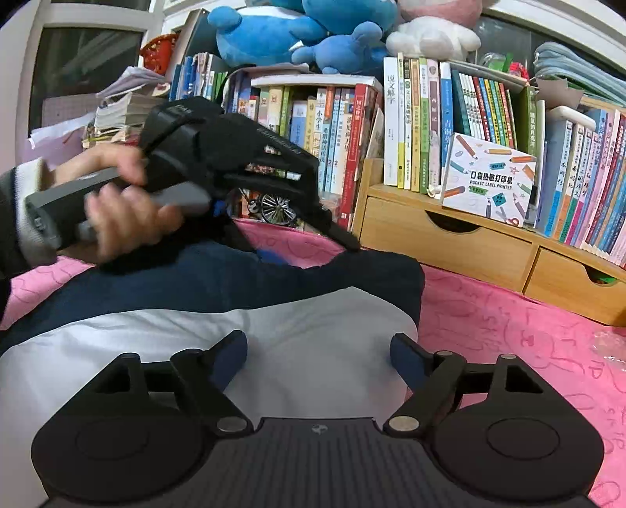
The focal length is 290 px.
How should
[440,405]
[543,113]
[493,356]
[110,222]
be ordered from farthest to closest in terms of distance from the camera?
[543,113]
[493,356]
[110,222]
[440,405]

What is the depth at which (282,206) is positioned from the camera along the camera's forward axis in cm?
44.2

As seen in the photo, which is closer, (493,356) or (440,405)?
(440,405)

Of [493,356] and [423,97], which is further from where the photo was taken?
[423,97]

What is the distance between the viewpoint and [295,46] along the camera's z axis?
35.5cm

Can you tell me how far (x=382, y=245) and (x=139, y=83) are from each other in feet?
1.715

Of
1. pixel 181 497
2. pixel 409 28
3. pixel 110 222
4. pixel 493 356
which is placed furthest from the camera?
pixel 409 28

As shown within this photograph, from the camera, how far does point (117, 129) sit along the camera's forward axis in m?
0.396

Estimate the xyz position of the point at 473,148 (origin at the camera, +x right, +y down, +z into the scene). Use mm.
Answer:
(181, -143, 288)

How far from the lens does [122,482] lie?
3.3 centimetres

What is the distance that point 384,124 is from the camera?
1.260ft

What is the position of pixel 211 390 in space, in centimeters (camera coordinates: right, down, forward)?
(-2.7, 3.1, 6.7)

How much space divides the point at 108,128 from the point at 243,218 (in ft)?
1.162

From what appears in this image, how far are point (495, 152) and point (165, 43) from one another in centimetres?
60.0

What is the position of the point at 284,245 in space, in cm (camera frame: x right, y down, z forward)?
(-4.3, -3.0, 36.2)

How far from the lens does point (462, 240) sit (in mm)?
328

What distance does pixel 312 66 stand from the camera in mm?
367

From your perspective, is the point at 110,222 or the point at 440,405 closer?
the point at 440,405

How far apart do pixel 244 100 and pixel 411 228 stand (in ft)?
1.067

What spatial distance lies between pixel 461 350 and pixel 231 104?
1.526 ft

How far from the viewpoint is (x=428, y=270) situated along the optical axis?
0.342 m

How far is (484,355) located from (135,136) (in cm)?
55.9

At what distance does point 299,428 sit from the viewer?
0.057 m
